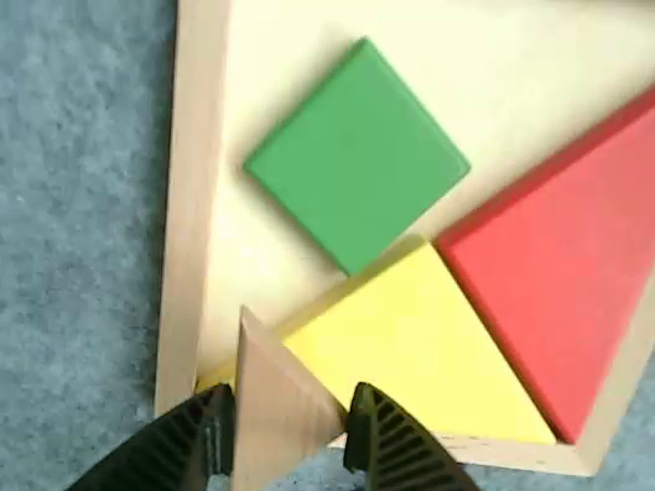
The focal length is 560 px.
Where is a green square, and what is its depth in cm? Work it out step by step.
Pixel: (358, 153)
Opposite edges: (295, 219), (419, 100)
Apparent size = sqrt((419 - 295)**2 + (219 - 100)**2) = 172 px
Real size ~ 3.5 cm
Distance = focal length * real size / apparent size = 560 * 3.5 / 172 = 11.4 cm
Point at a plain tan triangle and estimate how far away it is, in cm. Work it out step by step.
Pixel: (277, 401)
Opposite edges: (237, 406), (343, 412)
Apparent size = sqrt((343 - 237)**2 + (412 - 406)**2) = 106 px
Real size ~ 2.3 cm
Distance = focal length * real size / apparent size = 560 * 2.3 / 106 = 12.2 cm
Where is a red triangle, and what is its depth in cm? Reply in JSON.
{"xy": [568, 278], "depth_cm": 12.9}
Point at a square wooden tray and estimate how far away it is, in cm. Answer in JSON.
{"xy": [187, 210], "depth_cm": 12.4}
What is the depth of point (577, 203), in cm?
12.2
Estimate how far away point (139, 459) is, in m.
0.098
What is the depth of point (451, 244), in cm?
12.6
